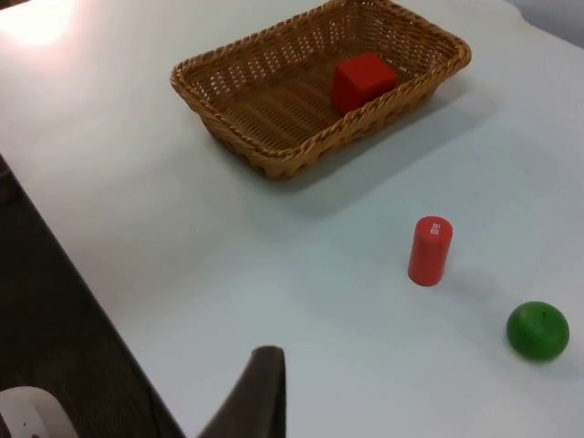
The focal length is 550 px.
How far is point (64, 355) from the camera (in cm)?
132.2
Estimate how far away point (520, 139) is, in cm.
60.5
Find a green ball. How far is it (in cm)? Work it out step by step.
Pixel: (538, 332)
Opposite edges: (517, 351), (559, 310)
Apparent size = sqrt((559 - 517)^2 + (351 - 310)^2) = 59 px
Actual size: about 4.3 cm
Depth = focal length * actual size / apparent size = 550 * 4.3 / 59 = 40.1 cm
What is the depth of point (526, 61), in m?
0.707
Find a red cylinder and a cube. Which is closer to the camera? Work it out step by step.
Red cylinder: at (432, 236), depth: about 43.5 cm
Cube: at (363, 78), depth: about 57.3 cm
Comparison: 43.5 < 57.3
Answer: red cylinder
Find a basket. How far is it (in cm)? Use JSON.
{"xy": [258, 90], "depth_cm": 65.2}
